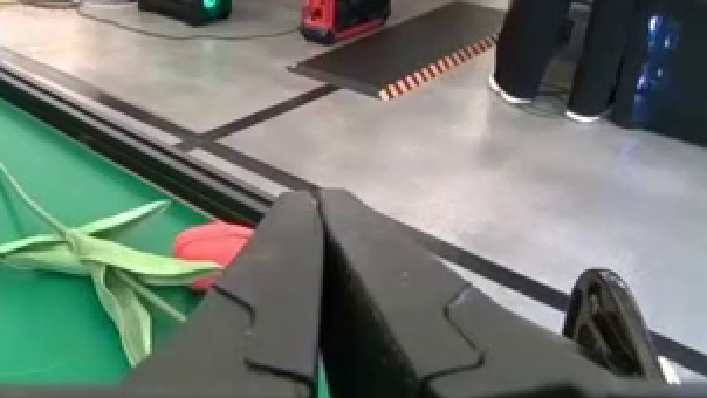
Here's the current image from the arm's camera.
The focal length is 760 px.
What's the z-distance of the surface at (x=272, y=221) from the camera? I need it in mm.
Around 96 millimetres.
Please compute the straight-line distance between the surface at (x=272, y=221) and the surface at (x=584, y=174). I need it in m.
The distance is about 2.563 metres.
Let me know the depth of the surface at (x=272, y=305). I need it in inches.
2.9 inches or so.
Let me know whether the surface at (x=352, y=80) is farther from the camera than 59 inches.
yes
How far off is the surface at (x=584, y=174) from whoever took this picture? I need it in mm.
I'd say 2553 millimetres.
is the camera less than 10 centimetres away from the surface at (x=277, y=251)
yes
